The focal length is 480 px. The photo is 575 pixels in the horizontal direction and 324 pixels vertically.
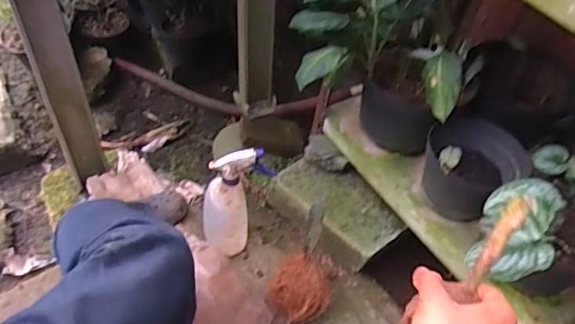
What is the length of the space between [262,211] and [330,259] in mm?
195

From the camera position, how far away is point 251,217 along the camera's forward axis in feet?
3.415

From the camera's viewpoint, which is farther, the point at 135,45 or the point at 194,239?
the point at 135,45

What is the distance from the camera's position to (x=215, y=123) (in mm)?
1374

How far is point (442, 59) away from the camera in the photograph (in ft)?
2.657

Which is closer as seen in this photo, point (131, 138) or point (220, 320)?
point (220, 320)

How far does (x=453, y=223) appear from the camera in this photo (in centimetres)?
88.1

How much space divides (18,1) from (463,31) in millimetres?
960

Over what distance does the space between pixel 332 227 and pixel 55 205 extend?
0.587 metres

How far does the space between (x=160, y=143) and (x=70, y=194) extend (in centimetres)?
28.4

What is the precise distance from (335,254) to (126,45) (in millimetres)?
894

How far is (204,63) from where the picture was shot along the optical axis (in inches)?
56.26

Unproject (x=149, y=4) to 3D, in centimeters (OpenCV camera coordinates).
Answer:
(-38.2, -43.5, 133.2)

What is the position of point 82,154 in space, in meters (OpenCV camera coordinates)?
(-0.436, -0.015, 1.017)

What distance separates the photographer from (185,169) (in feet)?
3.978

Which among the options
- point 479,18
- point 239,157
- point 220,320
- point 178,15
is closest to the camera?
point 220,320

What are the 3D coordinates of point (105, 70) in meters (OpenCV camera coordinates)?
(-0.503, -0.251, 1.326)

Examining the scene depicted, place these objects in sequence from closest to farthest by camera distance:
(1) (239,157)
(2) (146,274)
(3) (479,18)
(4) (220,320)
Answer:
(2) (146,274)
(4) (220,320)
(1) (239,157)
(3) (479,18)

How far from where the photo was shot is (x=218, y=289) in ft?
2.479

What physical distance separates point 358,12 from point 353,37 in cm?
4.5

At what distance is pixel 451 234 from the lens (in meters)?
0.872

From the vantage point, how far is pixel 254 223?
1.033 m
